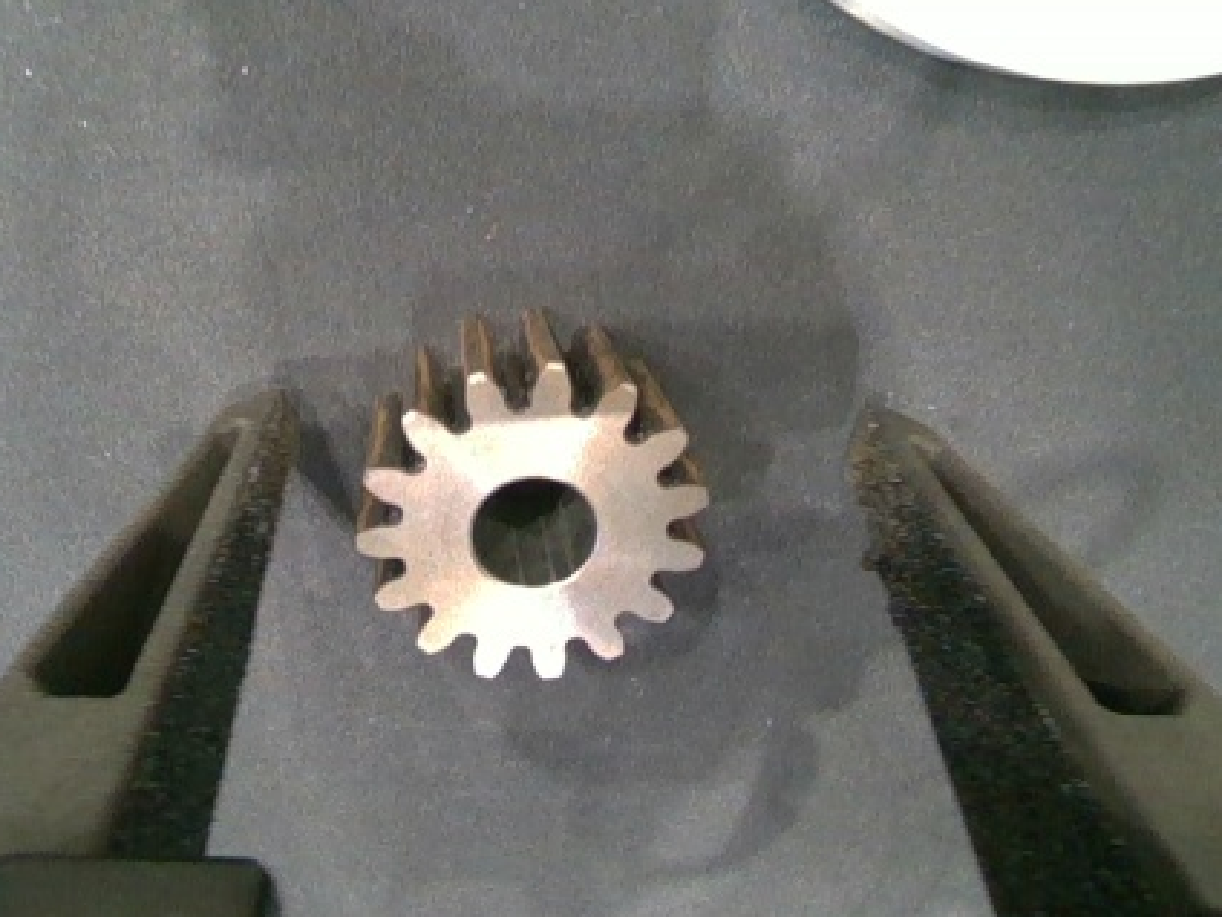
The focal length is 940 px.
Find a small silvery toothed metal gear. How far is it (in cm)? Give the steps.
Position in the image: (508, 557)
Opposite edges: (363, 479), (699, 513)
Size in the image = sqrt((699 - 363)^2 + (513 - 479)^2) = 338 px
True size ≈ 4.0 cm
Distance from the camera = focal length * true size / size in the image = 940 * 4.0 / 338 = 11.1 cm
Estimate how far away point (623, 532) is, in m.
0.11
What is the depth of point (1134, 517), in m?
0.15
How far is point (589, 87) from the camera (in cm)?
11.4
